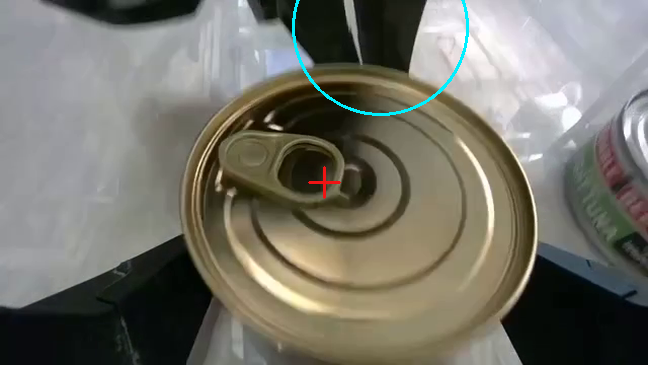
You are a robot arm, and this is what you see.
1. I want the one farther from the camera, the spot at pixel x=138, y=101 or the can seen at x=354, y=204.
the spot at pixel x=138, y=101
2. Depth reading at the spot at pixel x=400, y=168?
89 mm
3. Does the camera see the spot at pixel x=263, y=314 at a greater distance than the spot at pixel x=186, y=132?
no
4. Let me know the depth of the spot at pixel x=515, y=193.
82 mm
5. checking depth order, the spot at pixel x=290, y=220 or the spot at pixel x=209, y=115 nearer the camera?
the spot at pixel x=290, y=220
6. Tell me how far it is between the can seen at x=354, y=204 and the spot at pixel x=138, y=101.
130 mm
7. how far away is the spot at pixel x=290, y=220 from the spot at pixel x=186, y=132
91 mm
